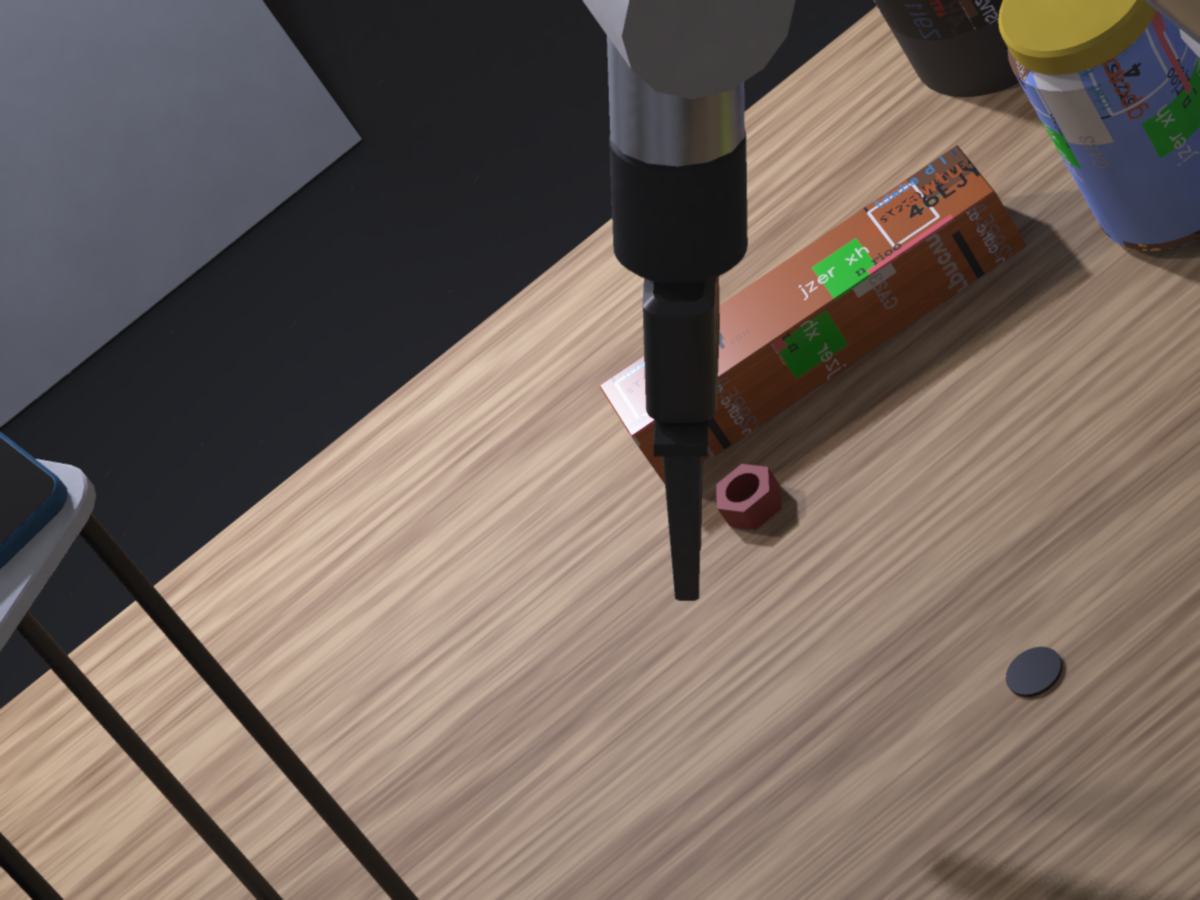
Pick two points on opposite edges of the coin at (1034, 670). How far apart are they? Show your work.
Real span: about 2.4 cm
Opposite edges: (1008, 684), (1060, 658)
Span in the image = sqrt((1060 - 1008)^2 + (684 - 658)^2) = 58 px
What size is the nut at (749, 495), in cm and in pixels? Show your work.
Real span: about 2.9 cm
Opposite edges: (723, 517), (773, 476)
Span in the image = sqrt((773 - 723)^2 + (517 - 476)^2) = 65 px
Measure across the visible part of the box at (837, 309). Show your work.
Real span: about 5.6 cm
Opposite edges: (798, 252), (867, 353)
Span in the image = sqrt((867 - 798)^2 + (353 - 252)^2) = 122 px
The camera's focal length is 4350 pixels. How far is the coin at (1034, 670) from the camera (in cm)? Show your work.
Depth = focal length * real span / span in the image = 4350 * 2.4 / 58 = 180.0 cm
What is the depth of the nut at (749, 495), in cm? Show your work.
Depth = focal length * real span / span in the image = 4350 * 2.9 / 65 = 194.1 cm
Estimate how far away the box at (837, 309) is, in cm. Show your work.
Depth = focal length * real span / span in the image = 4350 * 5.6 / 122 = 199.7 cm
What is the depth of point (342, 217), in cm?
326.7
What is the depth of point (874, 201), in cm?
199.7
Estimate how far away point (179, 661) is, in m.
2.07
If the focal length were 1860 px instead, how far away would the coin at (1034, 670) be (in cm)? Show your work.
Depth = focal length * real span / span in the image = 1860 * 2.4 / 58 = 77.0 cm
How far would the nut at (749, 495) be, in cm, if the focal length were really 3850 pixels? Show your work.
Depth = focal length * real span / span in the image = 3850 * 2.9 / 65 = 171.8 cm
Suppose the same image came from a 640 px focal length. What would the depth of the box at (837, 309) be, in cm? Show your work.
Depth = focal length * real span / span in the image = 640 * 5.6 / 122 = 29.4 cm
